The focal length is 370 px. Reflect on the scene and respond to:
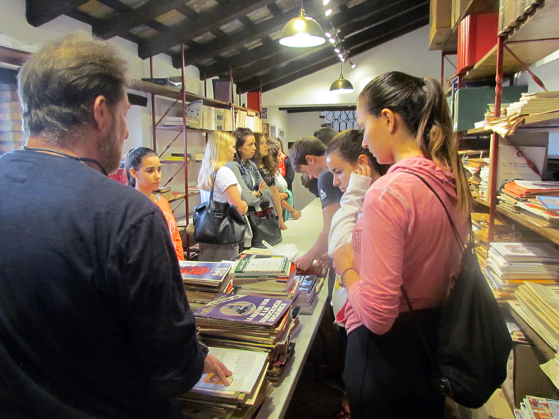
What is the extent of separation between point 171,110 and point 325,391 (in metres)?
3.49

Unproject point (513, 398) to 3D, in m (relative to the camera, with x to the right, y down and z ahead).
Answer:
(0.98, 0.79, 1.57)

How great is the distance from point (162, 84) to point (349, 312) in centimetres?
329

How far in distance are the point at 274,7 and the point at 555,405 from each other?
14.4 ft

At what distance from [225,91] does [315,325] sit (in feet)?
14.3

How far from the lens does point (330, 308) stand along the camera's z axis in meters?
2.36

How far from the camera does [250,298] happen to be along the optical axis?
127 cm

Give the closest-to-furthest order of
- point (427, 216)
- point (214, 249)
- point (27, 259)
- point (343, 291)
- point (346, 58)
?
1. point (27, 259)
2. point (427, 216)
3. point (343, 291)
4. point (214, 249)
5. point (346, 58)

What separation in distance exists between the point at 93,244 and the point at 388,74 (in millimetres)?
856

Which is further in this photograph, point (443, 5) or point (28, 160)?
point (443, 5)

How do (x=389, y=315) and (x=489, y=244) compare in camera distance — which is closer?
(x=389, y=315)

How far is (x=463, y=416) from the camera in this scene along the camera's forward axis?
200 cm

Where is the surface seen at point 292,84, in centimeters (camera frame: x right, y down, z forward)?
(24, -232, 692)

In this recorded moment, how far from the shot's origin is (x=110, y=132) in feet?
2.45

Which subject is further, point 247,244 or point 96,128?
point 247,244

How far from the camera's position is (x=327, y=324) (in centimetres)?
310

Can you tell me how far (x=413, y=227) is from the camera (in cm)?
88

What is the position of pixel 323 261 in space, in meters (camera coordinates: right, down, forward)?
(0.22, 0.27, 1.92)

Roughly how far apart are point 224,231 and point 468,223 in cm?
178

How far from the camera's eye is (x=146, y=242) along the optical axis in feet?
2.14

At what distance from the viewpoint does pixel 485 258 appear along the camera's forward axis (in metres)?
2.05

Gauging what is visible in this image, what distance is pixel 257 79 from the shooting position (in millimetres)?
6395

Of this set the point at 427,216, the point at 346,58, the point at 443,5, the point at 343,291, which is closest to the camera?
the point at 427,216
